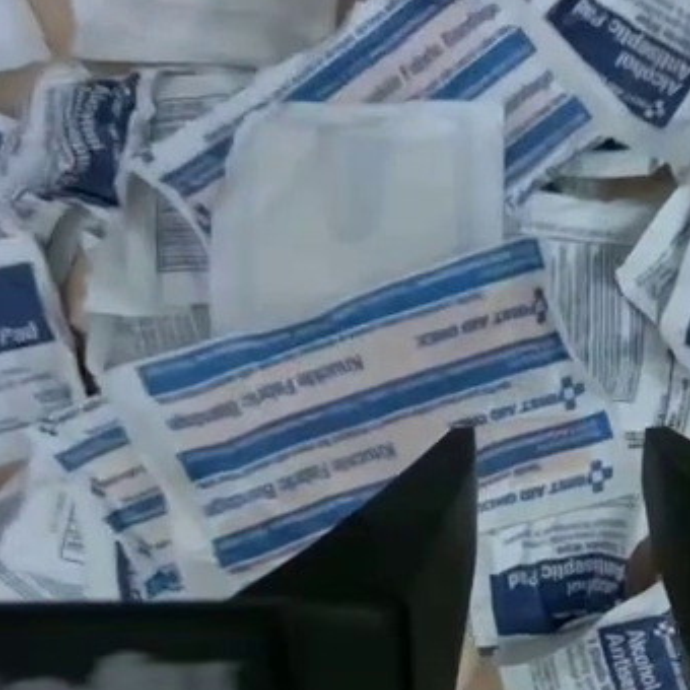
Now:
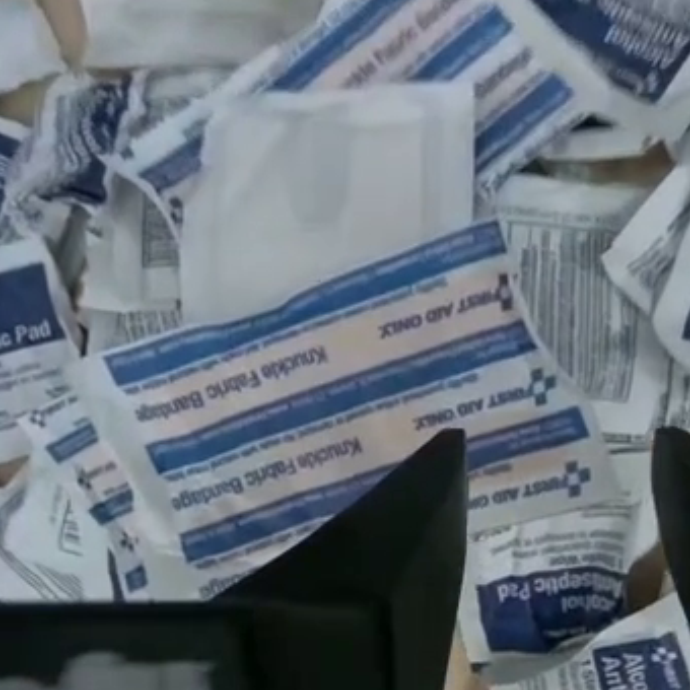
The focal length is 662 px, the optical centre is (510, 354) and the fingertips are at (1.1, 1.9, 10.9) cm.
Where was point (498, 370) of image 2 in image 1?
[530, 377]
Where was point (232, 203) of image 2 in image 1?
[263, 213]
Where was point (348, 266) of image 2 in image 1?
[387, 279]
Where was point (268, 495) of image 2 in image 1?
[302, 499]
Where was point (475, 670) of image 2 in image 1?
[485, 654]
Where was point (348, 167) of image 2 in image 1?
[382, 181]
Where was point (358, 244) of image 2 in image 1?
[393, 257]
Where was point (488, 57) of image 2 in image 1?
[511, 78]
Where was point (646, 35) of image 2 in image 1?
[654, 62]
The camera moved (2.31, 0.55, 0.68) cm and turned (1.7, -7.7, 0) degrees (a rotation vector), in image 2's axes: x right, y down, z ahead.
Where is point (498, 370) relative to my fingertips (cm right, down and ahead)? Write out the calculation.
Match in image 1: (530, 377)
Lens distortion: small
Corrected for the turn = (530, 377) rotated by (-1.7, 7.7, 0) degrees = (620, 397)
Shift in x = 620 - 498 = 122 px
Pixels from centre = 620 - 510 = 110 px
Depth = (focal length · move right - pixels from centre · move ahead) / shift = (662 · 2.31 - 110 · 0.68) / 122 = (1529.22 - 74.8) / 122 = 1454.42 / 122 = 11.9 cm
Right of the camera = (x - centre x) · depth / focal length = (498 - 510) · 11.9 / 662 = -0.2 cm
Down from the camera = (y - centre y) · depth / focal length = (370 - 354) · 11.9 / 662 = 0.3 cm
From the fingertips = (right, down, depth) - fingertips = (-0.2, 0.3, 11.9) - (1.1, 1.9, 10.9) = (-1.3, -1.6, 1.0) cm
Between the fingers? no
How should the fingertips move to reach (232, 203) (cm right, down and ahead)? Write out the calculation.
Match in image 1: (263, 213)
Lens distortion: small
Corrected for the turn = (263, 213) rotated by (-1.7, 7.7, 0) degrees = (361, 239)
Shift in x = 361 - 232 = 129 px
Pixels from centre = 361 - 510 = -149 px
Depth = (focal length · move right - pixels from centre · move ahead) / shift = (662 · 2.31 - (-149) · 0.68) / 129 = (1529.22 - (-101.32)) / 129 = 1630.54 / 129 = 12.6 cm
Right of the camera = (x - centre x) · depth / focal length = (232 - 510) · 12.6 / 662 = -5.3 cm
Down from the camera = (y - centre y) · depth / focal length = (203 - 354) · 12.6 / 662 = -2.9 cm
From the fingertips = (right, down, depth) - fingertips = (-5.3, -2.9, 12.6) - (1.1, 1.9, 10.9) = (-6.4, -4.8, 1.7) cm
Between the fingers? no
